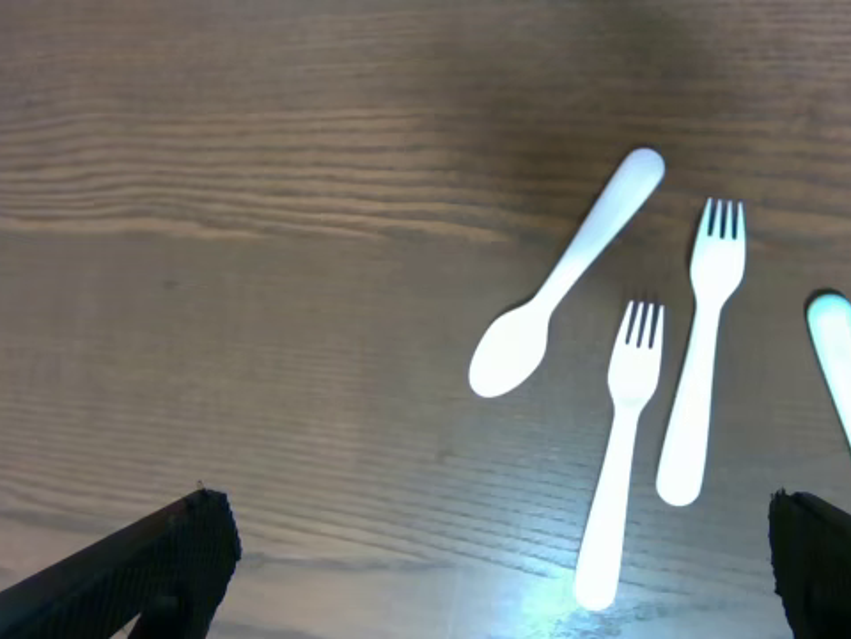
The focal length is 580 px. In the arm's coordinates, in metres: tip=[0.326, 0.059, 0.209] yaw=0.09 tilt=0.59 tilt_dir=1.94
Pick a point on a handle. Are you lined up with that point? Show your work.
Handle: at (687, 435)
Going straight down, the gripper lands at: (564, 429)
Offset right in the image: about 0.063 m
Offset up in the image: about -0.002 m
Image right, in the arm's axes = (cos(yaw), sin(yaw)) = (cos(0.09), sin(0.09)) = (0.996, 0.090)
Image up, in the arm's axes = (-sin(yaw), cos(yaw)) = (-0.090, 0.996)
Move = offset right * image right + offset up * image up = 0.063 * (0.996, 0.090) + (-0.002) * (-0.090, 0.996) = (0.063, 0.004) m
Goal = tip + move = (0.326, 0.059) + (0.063, 0.004) = (0.389, 0.063) m
Distance to move = sqrt(0.063^2 + 0.004^2) = 0.063 m
Lined up (within 0.02 m)? 0.063 >= 0.02, so no
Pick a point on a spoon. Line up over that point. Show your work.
Spoon: at (513, 345)
Going straight down, the gripper lands at: (564, 429)
Offset right in the image: about -0.027 m
Offset up in the image: about 0.045 m
Image right, in the arm's axes = (cos(yaw), sin(yaw)) = (cos(0.09), sin(0.09)) = (0.996, 0.090)
Image up, in the arm's axes = (-sin(yaw), cos(yaw)) = (-0.090, 0.996)
Move = offset right * image right + offset up * image up = -0.027 * (0.996, 0.090) + 0.045 * (-0.090, 0.996) = (-0.031, 0.042) m
Goal = tip + move = (0.326, 0.059) + (-0.031, 0.042) = (0.295, 0.101) m
Distance to move = sqrt((-0.031)^2 + 0.042^2) = 0.052 m
Lined up before moving (within 0.02 m)? 0.052 >= 0.02, so no
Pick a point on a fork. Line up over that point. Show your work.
Fork: at (722, 233)
Going straight down, the gripper lands at: (564, 429)
Offset right in the image: about 0.083 m
Offset up in the image: about 0.104 m
Image right, in the arm's axes = (cos(yaw), sin(yaw)) = (cos(0.09), sin(0.09)) = (0.996, 0.090)
Image up, in the arm's axes = (-sin(yaw), cos(yaw)) = (-0.090, 0.996)
Move = offset right * image right + offset up * image up = 0.083 * (0.996, 0.090) + 0.104 * (-0.090, 0.996) = (0.073, 0.111) m
Goal = tip + move = (0.326, 0.059) + (0.073, 0.111) = (0.399, 0.170) m
Distance to move = sqrt(0.073^2 + 0.111^2) = 0.133 m
Lined up before moving (within 0.02 m)? 0.133 >= 0.02, so no
